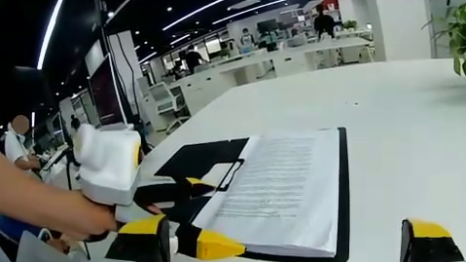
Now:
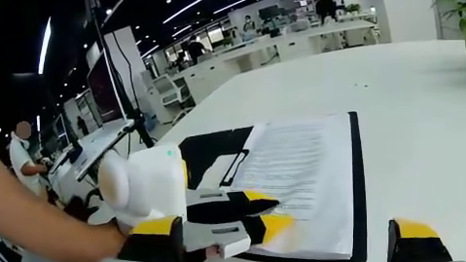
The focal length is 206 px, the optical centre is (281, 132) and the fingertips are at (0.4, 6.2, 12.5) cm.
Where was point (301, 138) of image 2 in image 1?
[292, 150]
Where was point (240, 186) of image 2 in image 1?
[235, 191]
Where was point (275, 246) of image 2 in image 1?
[264, 244]
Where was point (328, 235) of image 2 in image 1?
[314, 235]
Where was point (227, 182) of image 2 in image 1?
[223, 188]
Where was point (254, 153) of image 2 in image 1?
[248, 162]
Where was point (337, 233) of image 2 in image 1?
[322, 233]
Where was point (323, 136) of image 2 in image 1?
[313, 149]
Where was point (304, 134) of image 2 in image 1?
[296, 146]
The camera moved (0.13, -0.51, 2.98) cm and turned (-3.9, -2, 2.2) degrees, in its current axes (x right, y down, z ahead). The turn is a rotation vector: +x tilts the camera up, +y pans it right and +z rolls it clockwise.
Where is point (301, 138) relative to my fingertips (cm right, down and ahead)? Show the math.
In image 1: (292, 150)
Lens distortion: small
Corrected for the turn = (292, 150) rotated by (3.9, 2, -2.2) degrees = (300, 135)
Parallax in y = 135 - 138 = -3 px, too small to triangulate
Estimated depth ≈ 36.9 cm
Right of the camera = (x - centre x) · depth / focal length = (301 - 281) · 36.9 / 206 = 3.6 cm
Down from the camera = (y - centre y) · depth / focal length = (138 - 132) · 36.9 / 206 = 1.1 cm
Offset = (right, down, depth) - fingertips = (3.6, 1.1, 36.9) - (0.4, 6.2, 12.5) = (3.2, -5.1, 24.4) cm
Would the fingertips close on that exact spot? no
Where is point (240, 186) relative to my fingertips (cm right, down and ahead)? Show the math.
In image 1: (235, 191)
Lens distortion: small
Corrected for the turn = (235, 191) rotated by (3.9, 2, -2.2) degrees = (245, 177)
Parallax in y = 177 - 186 = -9 px, too small to triangulate
Estimated depth ≈ 30.9 cm
Right of the camera ≈ -6.4 cm
Down from the camera ≈ 8.4 cm
Offset = (right, down, depth) - fingertips = (-6.4, 8.4, 30.9) - (0.4, 6.2, 12.5) = (-6.8, 2.2, 18.4) cm
Would the fingertips close on that exact spot? no
